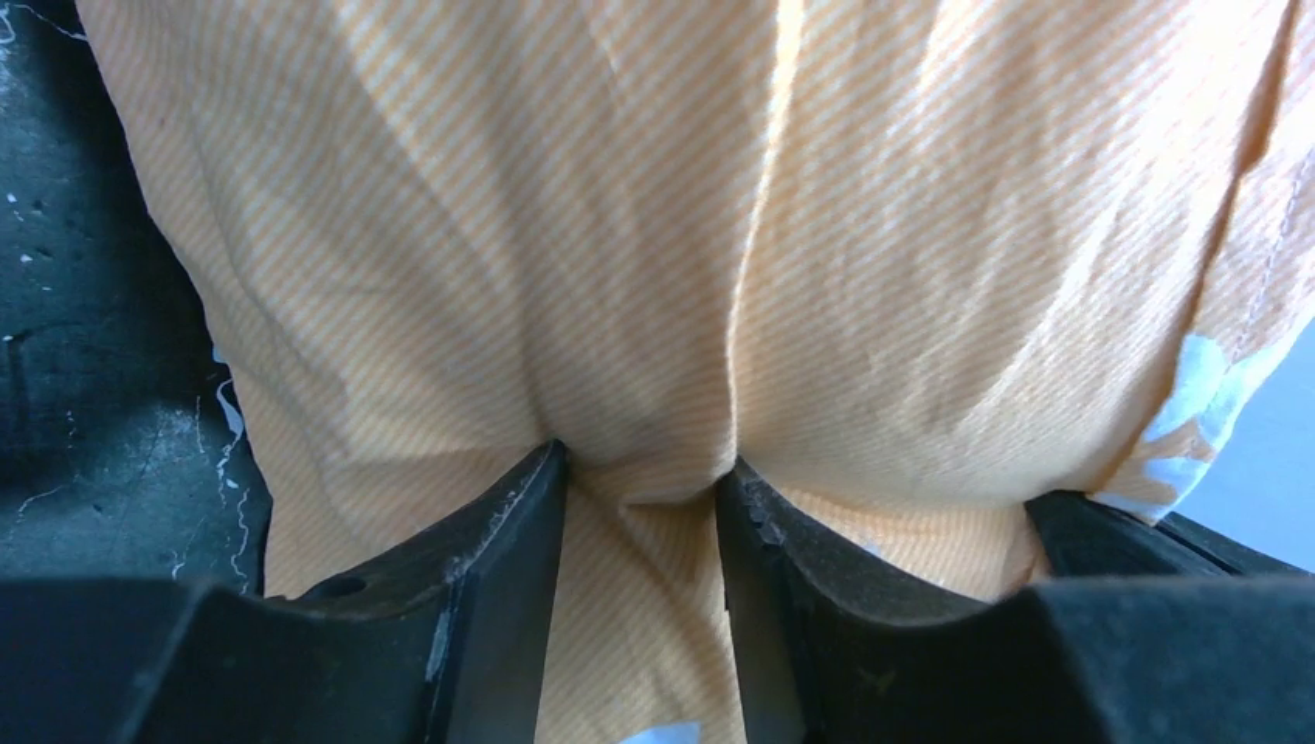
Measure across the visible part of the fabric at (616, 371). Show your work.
Physical span ~ 22.6 cm
Endpoints: (233, 371), (1269, 371)
Apparent span = 1269 - 233 = 1036 px
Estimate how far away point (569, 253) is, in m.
0.115
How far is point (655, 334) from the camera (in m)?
0.120
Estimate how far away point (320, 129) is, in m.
0.109
